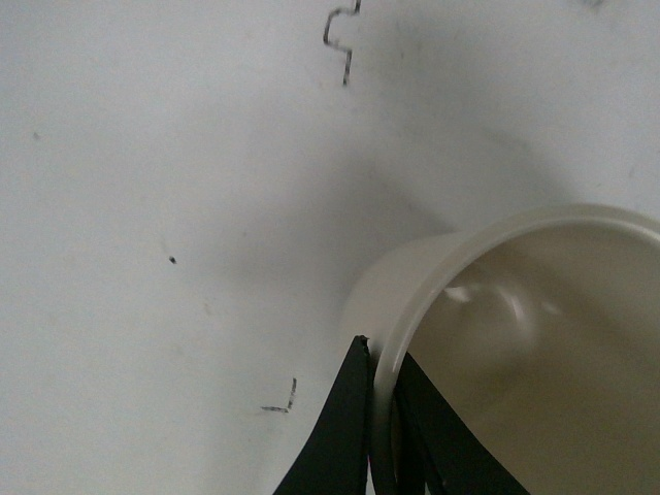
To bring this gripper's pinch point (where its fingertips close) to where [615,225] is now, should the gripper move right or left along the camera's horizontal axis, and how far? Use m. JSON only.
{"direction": "right", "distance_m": 0.049}

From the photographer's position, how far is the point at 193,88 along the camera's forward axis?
0.198m

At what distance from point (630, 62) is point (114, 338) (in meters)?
0.273

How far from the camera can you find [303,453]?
2.54 inches

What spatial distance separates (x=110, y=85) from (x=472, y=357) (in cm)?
21.2

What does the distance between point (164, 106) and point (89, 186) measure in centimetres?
5.2

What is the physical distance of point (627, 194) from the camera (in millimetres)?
187

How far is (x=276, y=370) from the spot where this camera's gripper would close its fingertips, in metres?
0.090

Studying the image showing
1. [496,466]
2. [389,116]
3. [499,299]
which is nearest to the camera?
[496,466]

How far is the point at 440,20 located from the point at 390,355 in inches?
7.25

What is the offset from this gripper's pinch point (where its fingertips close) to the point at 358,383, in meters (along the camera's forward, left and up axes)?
(-0.022, 0.003, -0.004)

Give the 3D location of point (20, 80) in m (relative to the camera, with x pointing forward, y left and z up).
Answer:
(0.202, 0.153, 0.086)

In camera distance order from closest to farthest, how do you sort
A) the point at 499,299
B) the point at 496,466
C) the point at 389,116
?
the point at 496,466
the point at 499,299
the point at 389,116

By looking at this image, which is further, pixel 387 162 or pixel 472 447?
pixel 387 162

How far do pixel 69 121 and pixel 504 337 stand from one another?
225 mm

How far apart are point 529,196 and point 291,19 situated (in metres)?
0.143

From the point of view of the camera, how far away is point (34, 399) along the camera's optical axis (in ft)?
0.594

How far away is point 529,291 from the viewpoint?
0.540 ft

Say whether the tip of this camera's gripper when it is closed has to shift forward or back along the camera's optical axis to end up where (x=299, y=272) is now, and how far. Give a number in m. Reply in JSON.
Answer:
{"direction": "forward", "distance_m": 0.084}

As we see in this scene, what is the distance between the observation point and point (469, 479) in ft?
0.197

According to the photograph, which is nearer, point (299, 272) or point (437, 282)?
point (437, 282)

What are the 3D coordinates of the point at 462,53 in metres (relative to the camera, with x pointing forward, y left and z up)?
(0.198, -0.064, 0.097)

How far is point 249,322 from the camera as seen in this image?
0.602 feet

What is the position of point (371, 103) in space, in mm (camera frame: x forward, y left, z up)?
(195, -20, 71)

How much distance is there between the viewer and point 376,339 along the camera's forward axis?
0.089 metres

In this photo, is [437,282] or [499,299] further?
[499,299]

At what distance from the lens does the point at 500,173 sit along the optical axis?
0.622ft
